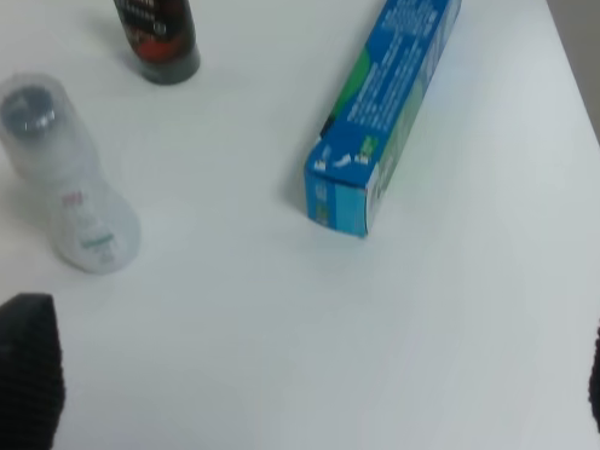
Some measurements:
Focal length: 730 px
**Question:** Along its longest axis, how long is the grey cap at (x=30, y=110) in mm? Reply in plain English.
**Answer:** Roughly 52mm.

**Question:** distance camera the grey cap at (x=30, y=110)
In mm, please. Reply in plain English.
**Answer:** Depth: 344mm.

